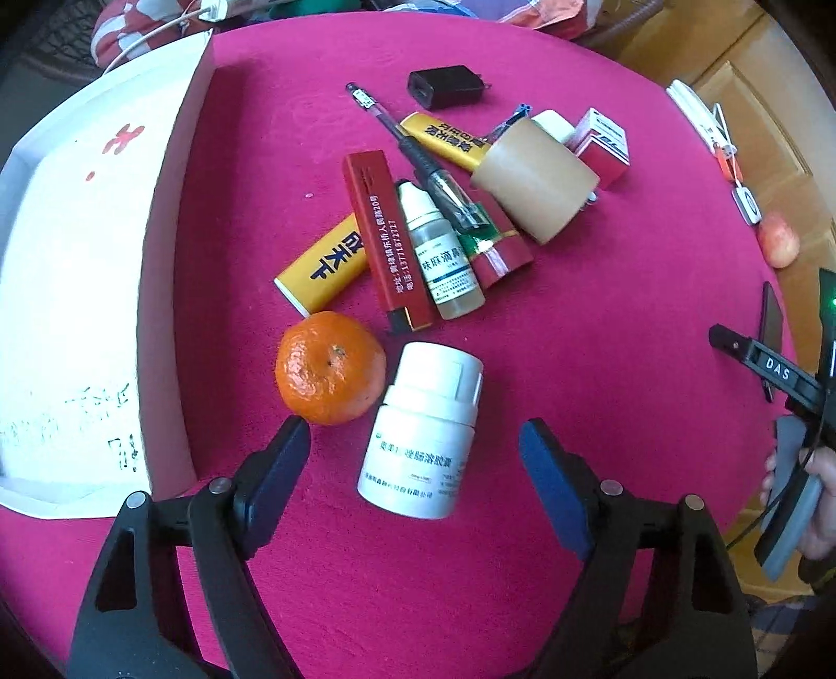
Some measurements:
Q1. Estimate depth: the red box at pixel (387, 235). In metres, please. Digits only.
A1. 0.123

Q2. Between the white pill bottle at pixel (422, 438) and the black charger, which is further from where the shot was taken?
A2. black charger

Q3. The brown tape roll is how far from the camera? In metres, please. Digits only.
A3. 0.124

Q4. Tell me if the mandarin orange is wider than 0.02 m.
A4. Yes.

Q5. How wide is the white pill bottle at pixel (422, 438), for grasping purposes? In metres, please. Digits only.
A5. 0.034

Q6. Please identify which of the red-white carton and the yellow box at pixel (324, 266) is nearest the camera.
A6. yellow box

